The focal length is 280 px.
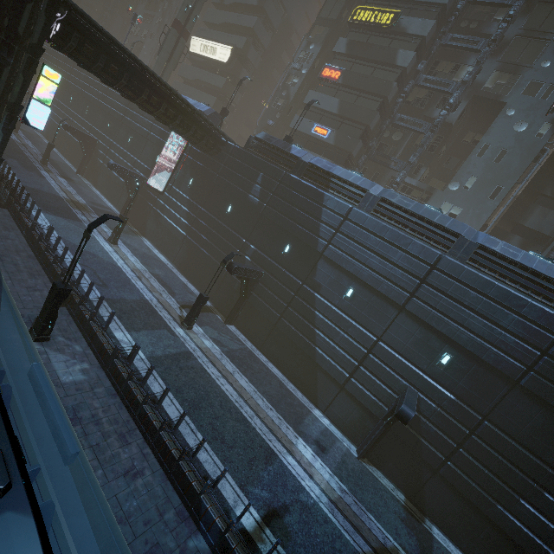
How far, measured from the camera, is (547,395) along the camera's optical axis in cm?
1257

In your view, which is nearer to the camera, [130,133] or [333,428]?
[333,428]

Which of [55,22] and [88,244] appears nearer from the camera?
[55,22]

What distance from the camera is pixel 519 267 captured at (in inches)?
547

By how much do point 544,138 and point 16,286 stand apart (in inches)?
1501

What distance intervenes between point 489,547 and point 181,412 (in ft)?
52.0

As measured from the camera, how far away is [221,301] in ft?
73.7

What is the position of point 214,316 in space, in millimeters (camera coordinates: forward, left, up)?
(21062, 4772, -2995)

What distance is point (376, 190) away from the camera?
18.1m

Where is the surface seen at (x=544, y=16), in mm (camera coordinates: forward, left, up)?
(24438, -23559, 23025)

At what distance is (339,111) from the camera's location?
29484mm

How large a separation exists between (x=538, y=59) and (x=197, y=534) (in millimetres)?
39960

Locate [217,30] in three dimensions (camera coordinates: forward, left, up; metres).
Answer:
(45.03, 9.64, 40.04)

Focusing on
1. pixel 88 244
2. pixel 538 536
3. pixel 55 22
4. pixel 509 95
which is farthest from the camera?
pixel 509 95

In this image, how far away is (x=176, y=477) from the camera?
29.0 ft

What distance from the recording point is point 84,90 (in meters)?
37.6

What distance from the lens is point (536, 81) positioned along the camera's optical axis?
79.3 ft

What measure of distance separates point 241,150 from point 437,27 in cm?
2411

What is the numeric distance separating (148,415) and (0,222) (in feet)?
51.3

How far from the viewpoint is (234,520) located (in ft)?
25.2

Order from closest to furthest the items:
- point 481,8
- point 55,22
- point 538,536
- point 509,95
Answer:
point 538,536 < point 55,22 < point 509,95 < point 481,8

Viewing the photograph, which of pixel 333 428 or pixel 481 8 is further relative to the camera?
pixel 481 8

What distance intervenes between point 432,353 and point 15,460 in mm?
16657
